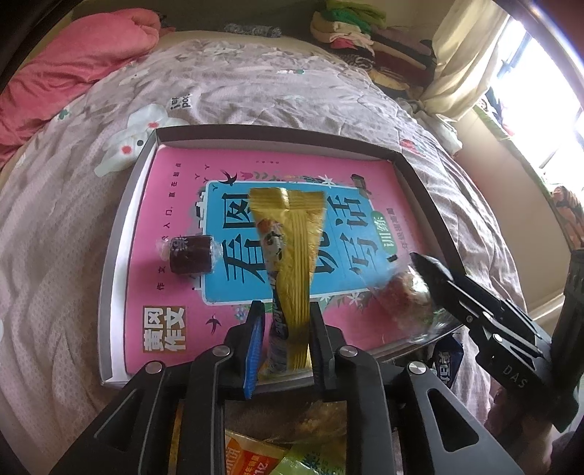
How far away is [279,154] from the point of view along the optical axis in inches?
9.12

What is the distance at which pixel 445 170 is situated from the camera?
365mm

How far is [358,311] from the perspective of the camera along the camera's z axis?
0.164m

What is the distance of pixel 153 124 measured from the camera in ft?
0.728

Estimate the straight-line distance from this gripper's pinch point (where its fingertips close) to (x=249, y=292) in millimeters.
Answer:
35

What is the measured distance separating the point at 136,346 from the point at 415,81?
6.514 ft

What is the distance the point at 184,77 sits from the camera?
0.309m

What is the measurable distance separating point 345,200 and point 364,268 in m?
0.077

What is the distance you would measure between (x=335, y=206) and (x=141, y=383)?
205 millimetres

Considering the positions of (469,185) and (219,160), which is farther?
(469,185)

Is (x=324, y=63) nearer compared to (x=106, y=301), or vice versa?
(x=106, y=301)

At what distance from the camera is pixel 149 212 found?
0.531ft

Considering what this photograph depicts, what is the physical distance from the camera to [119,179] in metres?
0.166

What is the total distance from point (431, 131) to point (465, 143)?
1.521ft

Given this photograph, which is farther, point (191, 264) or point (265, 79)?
point (265, 79)

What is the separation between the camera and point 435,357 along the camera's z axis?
135 mm

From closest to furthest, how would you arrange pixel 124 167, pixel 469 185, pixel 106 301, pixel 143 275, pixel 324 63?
pixel 106 301 < pixel 143 275 < pixel 124 167 < pixel 469 185 < pixel 324 63

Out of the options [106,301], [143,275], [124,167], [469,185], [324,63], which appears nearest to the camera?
[106,301]

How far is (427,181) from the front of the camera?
30.1 centimetres

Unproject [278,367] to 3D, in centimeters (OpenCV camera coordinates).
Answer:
(-0.4, 5.9, 10.4)

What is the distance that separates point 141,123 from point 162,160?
0.103 metres

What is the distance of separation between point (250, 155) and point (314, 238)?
0.161 metres

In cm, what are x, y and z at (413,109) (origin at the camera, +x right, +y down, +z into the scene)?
(85.1, -95.0, 112.2)

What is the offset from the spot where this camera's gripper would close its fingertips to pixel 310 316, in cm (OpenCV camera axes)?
(1.1, -0.5, -3.3)

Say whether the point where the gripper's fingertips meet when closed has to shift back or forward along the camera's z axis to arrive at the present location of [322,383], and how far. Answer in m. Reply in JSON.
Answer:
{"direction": "back", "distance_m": 0.066}

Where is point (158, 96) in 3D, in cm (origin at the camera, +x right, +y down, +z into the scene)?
(-20.8, -24.8, 25.6)

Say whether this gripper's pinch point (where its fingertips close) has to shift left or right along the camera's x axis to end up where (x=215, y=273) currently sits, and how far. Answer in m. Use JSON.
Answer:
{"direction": "left", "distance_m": 0.051}
